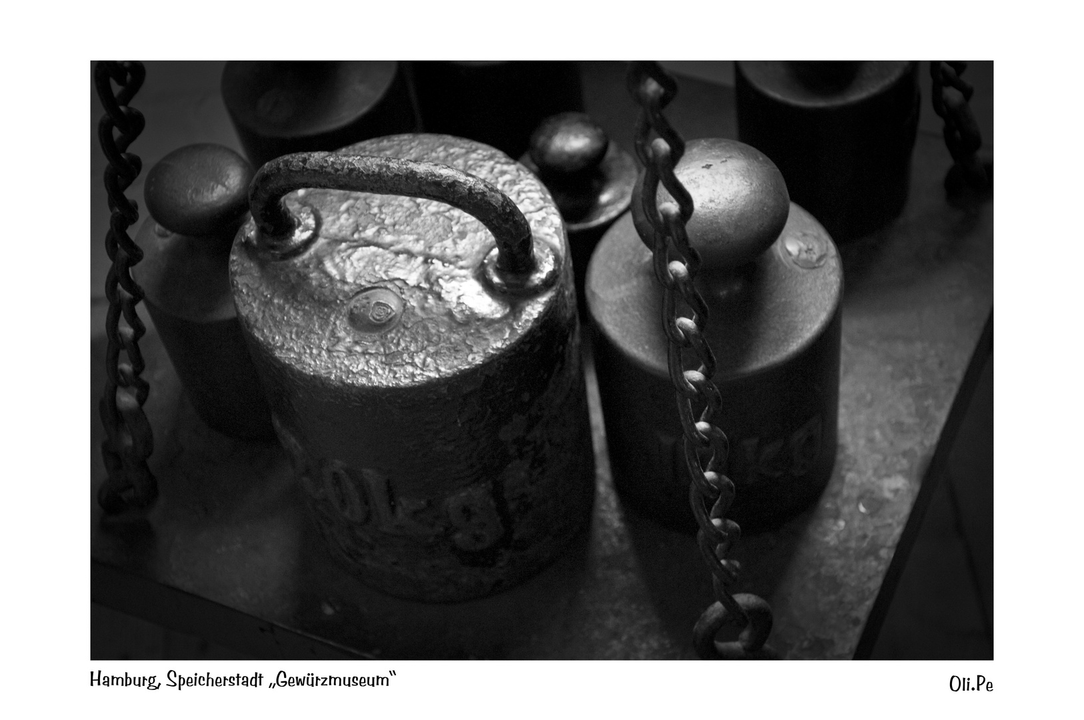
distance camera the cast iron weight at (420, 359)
832 millimetres

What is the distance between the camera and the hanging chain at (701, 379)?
800 millimetres

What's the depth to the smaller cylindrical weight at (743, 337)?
880 millimetres

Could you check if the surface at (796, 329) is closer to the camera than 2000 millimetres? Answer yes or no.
yes

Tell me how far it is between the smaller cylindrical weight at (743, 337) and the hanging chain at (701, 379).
86 millimetres

